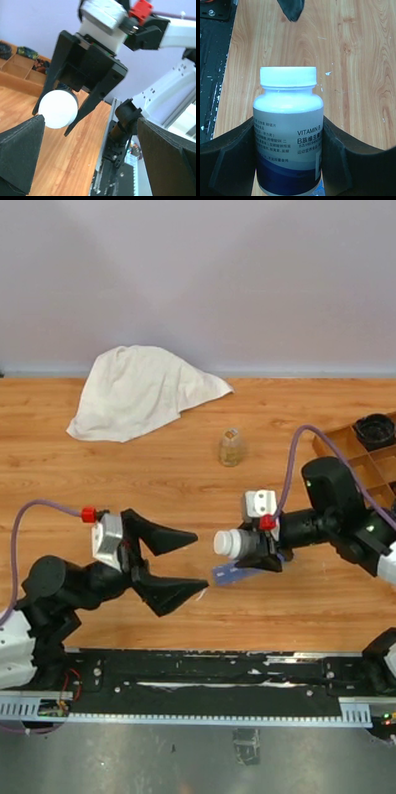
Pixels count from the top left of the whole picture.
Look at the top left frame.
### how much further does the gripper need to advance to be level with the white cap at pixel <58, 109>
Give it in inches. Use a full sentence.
Measured along the approach axis, the fingertips are short of the white cap at pixel <58, 109> by 1.0 inches.

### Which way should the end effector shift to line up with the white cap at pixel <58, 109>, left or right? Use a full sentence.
In the photo, the white cap at pixel <58, 109> is found to the left of the gripper.

